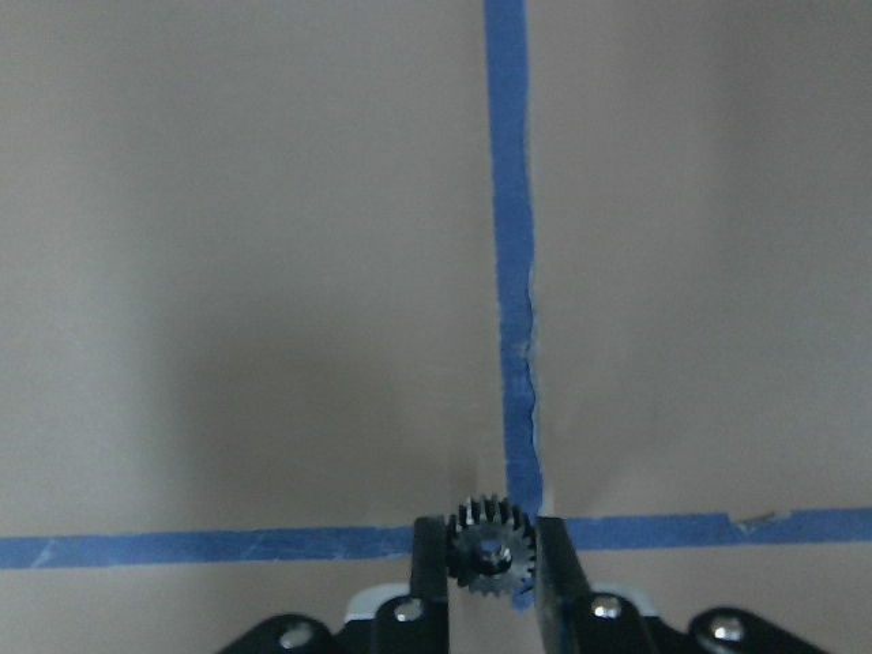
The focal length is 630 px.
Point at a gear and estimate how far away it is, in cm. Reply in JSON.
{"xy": [492, 537], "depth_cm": 14.7}
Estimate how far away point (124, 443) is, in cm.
17.8
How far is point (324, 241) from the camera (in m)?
0.165
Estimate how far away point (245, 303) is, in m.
0.169
